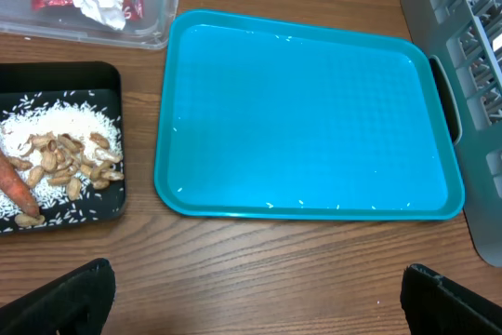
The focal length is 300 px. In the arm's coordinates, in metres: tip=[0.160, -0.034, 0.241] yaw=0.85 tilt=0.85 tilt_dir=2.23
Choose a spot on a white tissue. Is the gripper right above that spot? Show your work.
White tissue: pixel (98, 13)
Spot straight below the gripper: (208, 283)
Offset right in the picture ~ -0.164 m
Offset up in the picture ~ 0.319 m
Picture right, in the arm's axes = (cos(yaw), sin(yaw)) = (cos(0.85), sin(0.85)) = (0.660, 0.751)
Picture up, in the arm's axes = (-sin(yaw), cos(yaw)) = (-0.751, 0.660)
Move = offset right * picture right + offset up * picture up = -0.164 * (0.660, 0.751) + 0.319 * (-0.751, 0.660) = (-0.348, 0.087) m
Goal = tip + move = (0.160, -0.034) + (-0.348, 0.087) = (-0.188, 0.053) m
Distance to move = sqrt((-0.348)**2 + 0.087**2) = 0.359 m
Lined up (within 0.02 m)? 0.359 >= 0.02, so no
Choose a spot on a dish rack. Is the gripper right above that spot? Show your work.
Dish rack: pixel (498, 108)
Spot straight below the gripper: (208, 283)
Offset right in the picture ~ 0.350 m
Offset up in the picture ~ 0.213 m
Picture right, in the arm's axes = (cos(yaw), sin(yaw)) = (cos(0.85), sin(0.85)) = (0.660, 0.751)
Picture up, in the arm's axes = (-sin(yaw), cos(yaw)) = (-0.751, 0.660)
Move = offset right * picture right + offset up * picture up = 0.350 * (0.660, 0.751) + 0.213 * (-0.751, 0.660) = (0.071, 0.403) m
Goal = tip + move = (0.160, -0.034) + (0.071, 0.403) = (0.231, 0.369) m
Distance to move = sqrt(0.071**2 + 0.403**2) = 0.409 m
Lined up (within 0.02 m)? 0.409 >= 0.02, so no
